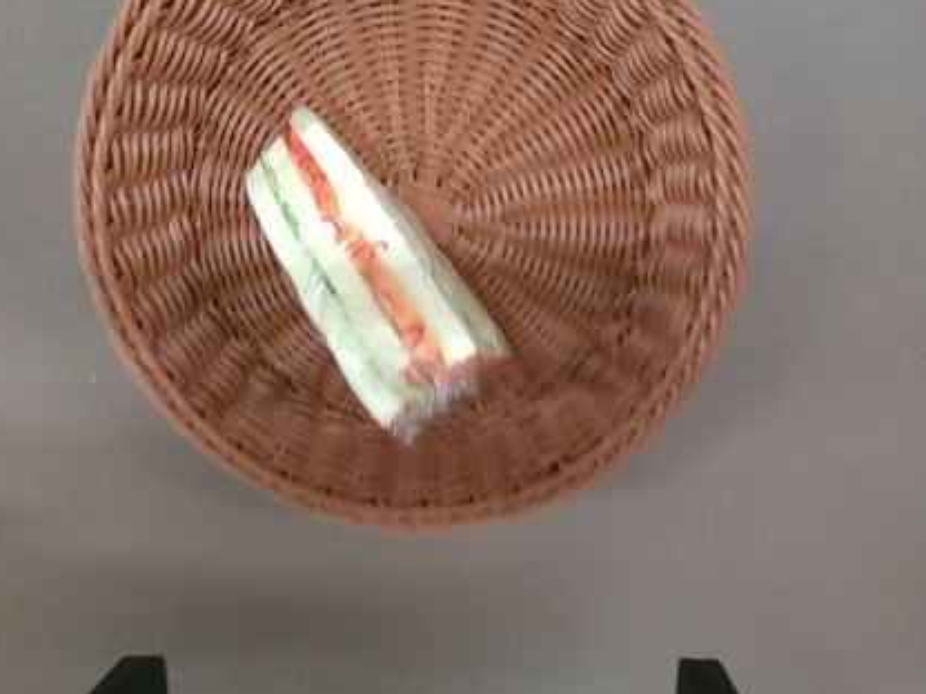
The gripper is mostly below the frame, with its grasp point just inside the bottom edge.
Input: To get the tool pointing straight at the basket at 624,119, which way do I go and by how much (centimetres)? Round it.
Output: 8 centimetres to the right, then 14 centimetres up.
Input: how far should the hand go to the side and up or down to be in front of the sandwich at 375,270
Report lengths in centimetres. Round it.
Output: 3 centimetres to the left, then 7 centimetres up.
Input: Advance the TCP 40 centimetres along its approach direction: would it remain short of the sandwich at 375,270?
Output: No.
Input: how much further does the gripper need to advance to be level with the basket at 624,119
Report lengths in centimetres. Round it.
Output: 27 centimetres.
